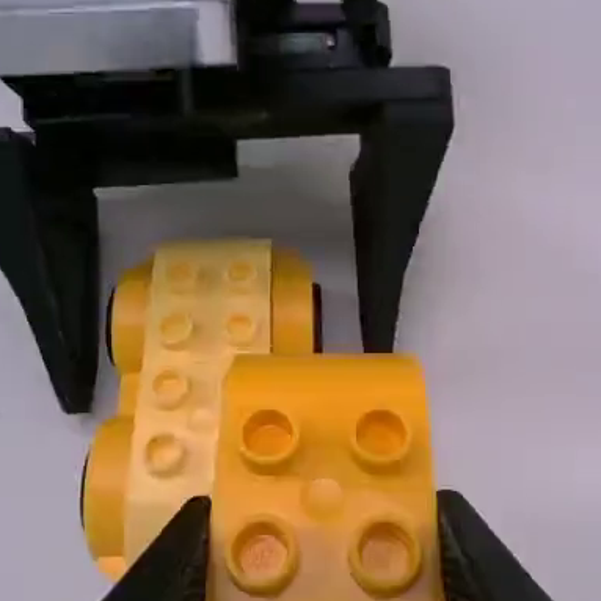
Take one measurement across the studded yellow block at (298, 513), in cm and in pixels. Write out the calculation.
Physical size ≈ 3.1 cm
Endpoints: (212, 513), (435, 513)
Size in the image = 435 - 212 = 223 px
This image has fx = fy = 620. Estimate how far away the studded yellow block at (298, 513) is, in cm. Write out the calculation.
Distance from the camera = focal length · physical size / size in the image = 620 · 3.1 / 223 = 8.6 cm
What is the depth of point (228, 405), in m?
0.093
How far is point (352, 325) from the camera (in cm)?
20.4
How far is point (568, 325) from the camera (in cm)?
20.8
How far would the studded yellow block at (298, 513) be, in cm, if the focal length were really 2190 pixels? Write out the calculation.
Distance from the camera = focal length · physical size / size in the image = 2190 · 3.1 / 223 = 30.4 cm
